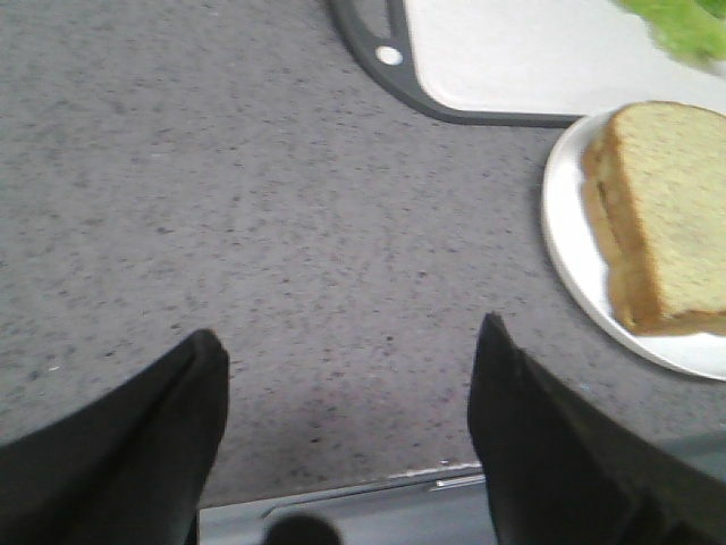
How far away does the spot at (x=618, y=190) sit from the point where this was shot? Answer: 12.0 inches
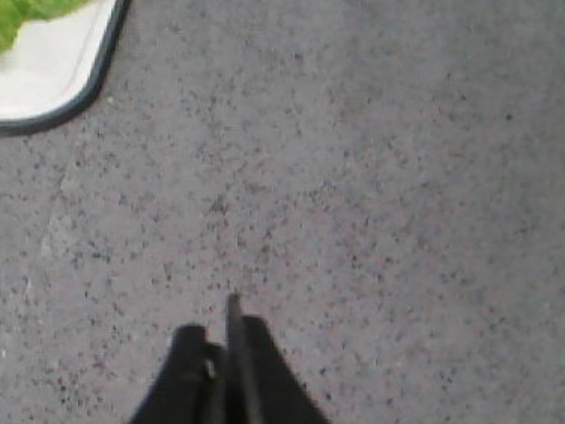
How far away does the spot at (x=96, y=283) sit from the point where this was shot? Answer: 13.2 inches
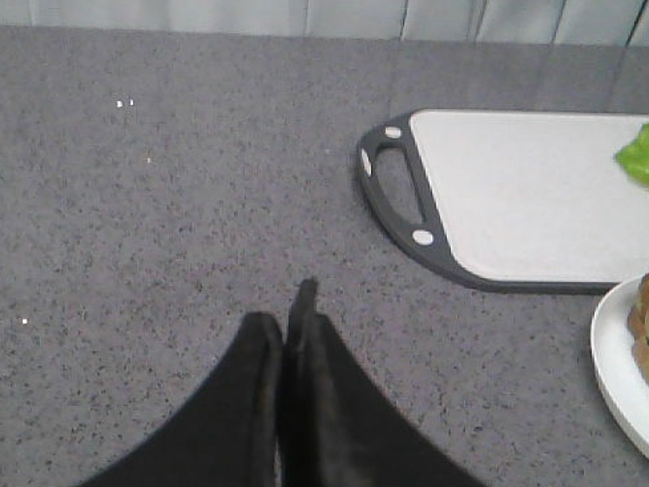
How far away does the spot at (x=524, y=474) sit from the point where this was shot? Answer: 13.8 inches
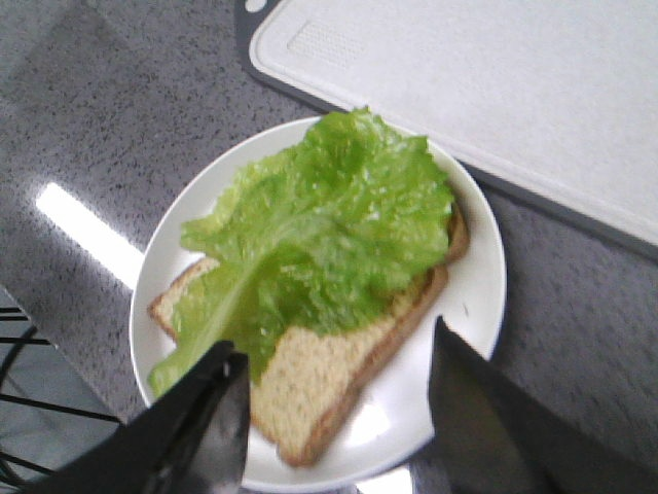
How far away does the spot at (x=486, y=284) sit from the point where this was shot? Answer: 8.4 inches
